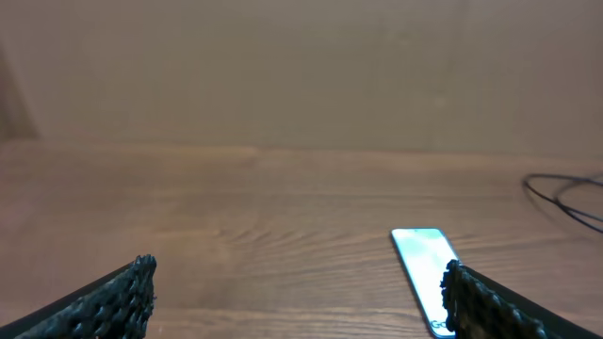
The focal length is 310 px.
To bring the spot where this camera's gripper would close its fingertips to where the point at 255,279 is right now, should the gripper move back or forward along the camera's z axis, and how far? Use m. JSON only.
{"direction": "forward", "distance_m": 0.272}

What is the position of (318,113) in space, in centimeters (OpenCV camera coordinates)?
(3.3, -11.4, 61.8)

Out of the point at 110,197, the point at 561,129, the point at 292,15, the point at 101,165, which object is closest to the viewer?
the point at 110,197

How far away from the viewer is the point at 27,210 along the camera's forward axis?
0.452 metres

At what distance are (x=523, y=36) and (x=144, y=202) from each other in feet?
2.360

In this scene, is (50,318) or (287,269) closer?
(50,318)

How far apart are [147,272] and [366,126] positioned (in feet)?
1.913

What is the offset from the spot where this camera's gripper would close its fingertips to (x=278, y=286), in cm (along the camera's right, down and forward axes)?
(-2.7, 10.4, 26.6)

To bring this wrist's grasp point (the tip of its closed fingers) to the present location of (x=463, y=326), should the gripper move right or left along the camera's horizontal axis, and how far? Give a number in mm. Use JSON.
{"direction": "right", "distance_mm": 48}

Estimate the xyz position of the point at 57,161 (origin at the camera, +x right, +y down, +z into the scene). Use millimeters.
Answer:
(-461, -16, 571)

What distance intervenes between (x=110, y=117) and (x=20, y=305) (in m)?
0.388

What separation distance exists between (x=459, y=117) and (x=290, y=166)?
0.365 m

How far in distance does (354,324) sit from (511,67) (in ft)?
1.844

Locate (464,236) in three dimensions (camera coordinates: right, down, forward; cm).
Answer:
(23.7, 9.7, 44.3)

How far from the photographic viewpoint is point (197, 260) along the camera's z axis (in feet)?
1.275

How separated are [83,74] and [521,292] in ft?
2.540

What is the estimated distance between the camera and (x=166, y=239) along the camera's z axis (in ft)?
1.365

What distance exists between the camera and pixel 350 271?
383 mm

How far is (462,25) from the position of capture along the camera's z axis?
1.775ft

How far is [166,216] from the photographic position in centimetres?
45.5

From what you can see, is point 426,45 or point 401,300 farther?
point 426,45

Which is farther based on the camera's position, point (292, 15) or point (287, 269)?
point (292, 15)

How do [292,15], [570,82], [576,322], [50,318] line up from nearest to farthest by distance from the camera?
[50,318] < [576,322] < [292,15] < [570,82]

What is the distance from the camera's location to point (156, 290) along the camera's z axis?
13.71 inches

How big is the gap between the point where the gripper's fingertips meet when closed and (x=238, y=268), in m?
0.308

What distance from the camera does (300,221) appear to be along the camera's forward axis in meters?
0.457

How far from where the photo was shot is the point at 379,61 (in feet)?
1.866
